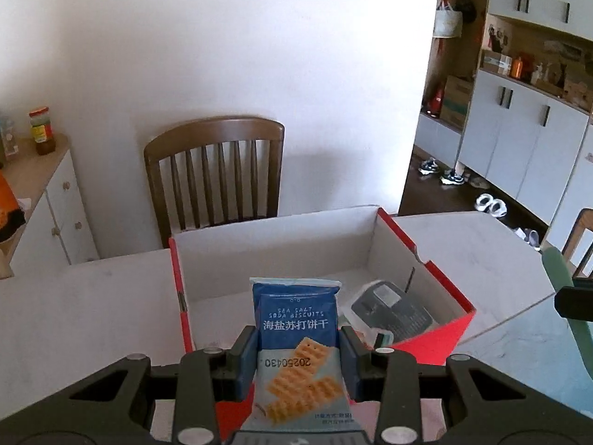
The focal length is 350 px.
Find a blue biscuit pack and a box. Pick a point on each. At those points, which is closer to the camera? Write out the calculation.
Blue biscuit pack: at (292, 309), depth ≈ 15.1 cm
Box: at (457, 95), depth ≈ 236.4 cm
Comparison: 15.1 < 236.4
Closer: blue biscuit pack
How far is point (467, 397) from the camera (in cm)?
6.9
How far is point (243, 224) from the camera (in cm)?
40.3
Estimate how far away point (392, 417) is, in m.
0.067
